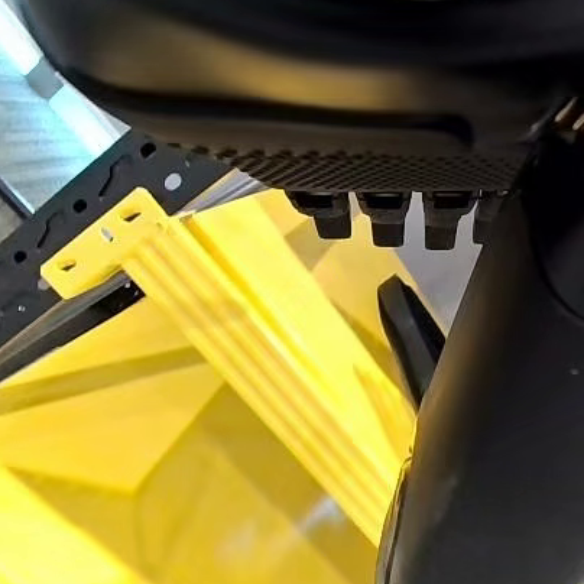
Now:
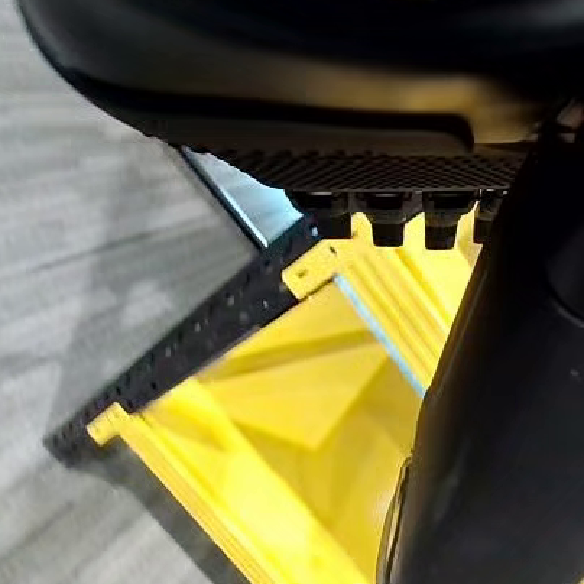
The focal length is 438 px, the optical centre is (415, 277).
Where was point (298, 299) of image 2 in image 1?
[76, 305]
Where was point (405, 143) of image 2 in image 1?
on the gripper
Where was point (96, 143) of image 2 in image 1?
out of view
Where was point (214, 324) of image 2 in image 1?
out of view
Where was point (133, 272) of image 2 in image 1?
out of view
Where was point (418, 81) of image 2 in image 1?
on the gripper
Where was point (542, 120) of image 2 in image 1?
on the gripper
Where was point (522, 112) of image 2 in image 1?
on the gripper
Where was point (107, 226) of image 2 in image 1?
out of view
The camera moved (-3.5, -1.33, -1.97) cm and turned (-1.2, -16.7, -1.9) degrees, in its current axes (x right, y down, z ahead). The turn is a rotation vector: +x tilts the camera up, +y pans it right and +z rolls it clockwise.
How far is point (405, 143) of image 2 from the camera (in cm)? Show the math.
Match in image 1: it moves with the camera, so can't triangulate
Estimated depth ≈ 6.2 cm
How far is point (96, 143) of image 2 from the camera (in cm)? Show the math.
Match in image 1: out of view, so can't triangulate
Estimated depth ≈ 89.1 cm
